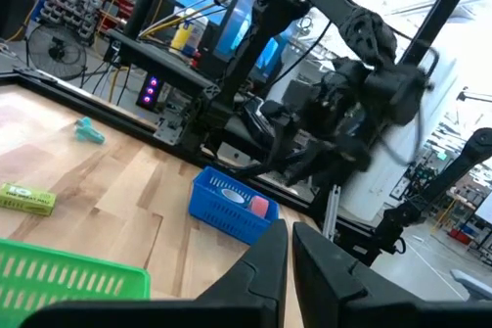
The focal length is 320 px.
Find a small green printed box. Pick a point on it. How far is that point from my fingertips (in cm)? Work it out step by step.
Where the fingertips would meet: at (290, 234), depth: about 11.0 cm
Small green printed box: at (22, 199), depth: about 36.7 cm
Ahead = object depth - fingertip depth = 36.7 - 11.0 = 25.7 cm
Right of the fingertips: about -29.0 cm
Down from the fingertips: about 0.5 cm
Distance = sqrt(ahead^2 + right^2 + down^2) = sqrt(25.7^2 + (-29.0)^2 + 0.5^2) = 38.8 cm
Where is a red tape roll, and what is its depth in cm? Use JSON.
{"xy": [259, 204], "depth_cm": 64.2}
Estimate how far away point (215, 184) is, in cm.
66.6
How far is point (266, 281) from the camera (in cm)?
6.5
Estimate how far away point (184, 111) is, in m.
0.79
